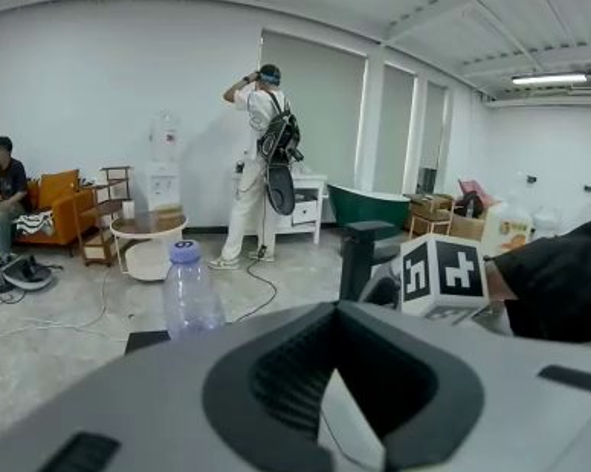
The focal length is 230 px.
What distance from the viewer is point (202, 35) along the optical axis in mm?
1924

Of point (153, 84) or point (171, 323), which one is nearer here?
point (171, 323)

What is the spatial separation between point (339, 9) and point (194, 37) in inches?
71.96

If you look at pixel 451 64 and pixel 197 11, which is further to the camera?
pixel 451 64

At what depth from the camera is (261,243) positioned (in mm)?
2209

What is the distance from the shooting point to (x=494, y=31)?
4.860ft

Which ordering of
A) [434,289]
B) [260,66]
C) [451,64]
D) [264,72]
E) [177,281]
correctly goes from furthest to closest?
[451,64], [260,66], [264,72], [177,281], [434,289]

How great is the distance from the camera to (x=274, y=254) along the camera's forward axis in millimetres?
2396

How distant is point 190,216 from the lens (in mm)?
2619

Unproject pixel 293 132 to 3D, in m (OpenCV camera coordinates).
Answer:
(-0.028, -0.848, 1.758)

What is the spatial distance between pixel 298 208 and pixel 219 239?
0.978 metres

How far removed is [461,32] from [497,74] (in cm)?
113.1

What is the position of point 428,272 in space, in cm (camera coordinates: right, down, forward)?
(11.9, 3.7, 18.9)

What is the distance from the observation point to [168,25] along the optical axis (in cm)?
175.4

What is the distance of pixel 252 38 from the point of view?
209.6 centimetres

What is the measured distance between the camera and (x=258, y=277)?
1.995 metres

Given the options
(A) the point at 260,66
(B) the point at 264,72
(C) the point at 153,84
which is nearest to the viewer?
(B) the point at 264,72

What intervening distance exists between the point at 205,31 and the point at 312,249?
2.772 metres

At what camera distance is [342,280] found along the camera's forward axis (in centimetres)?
42.7

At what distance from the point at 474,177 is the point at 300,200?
3.902 meters

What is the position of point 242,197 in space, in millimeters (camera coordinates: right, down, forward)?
(-469, -323, 1976)

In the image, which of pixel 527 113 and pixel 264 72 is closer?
pixel 264 72

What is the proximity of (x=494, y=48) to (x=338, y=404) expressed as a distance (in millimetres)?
4238
